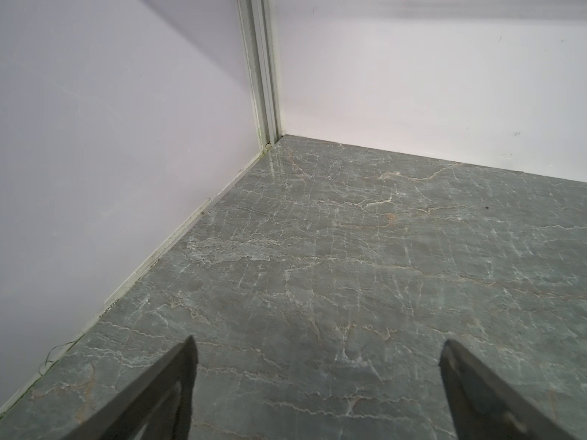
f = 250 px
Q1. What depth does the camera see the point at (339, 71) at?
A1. Roughly 15.2 inches

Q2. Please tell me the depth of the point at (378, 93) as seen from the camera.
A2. Roughly 14.8 inches

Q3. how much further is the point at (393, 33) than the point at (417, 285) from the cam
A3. Roughly 4.3 inches

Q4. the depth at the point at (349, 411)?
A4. Roughly 6.5 inches

